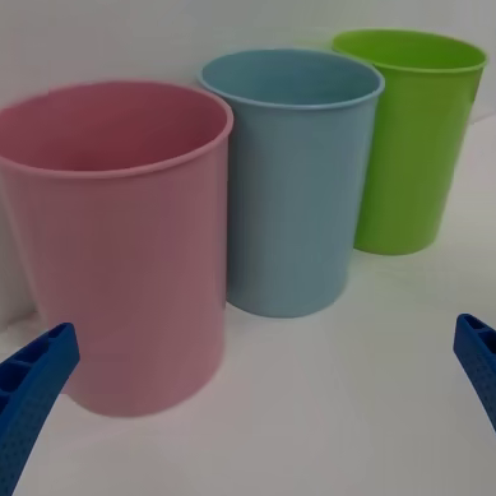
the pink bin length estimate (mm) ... 266
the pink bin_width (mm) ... 144
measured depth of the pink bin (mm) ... 314
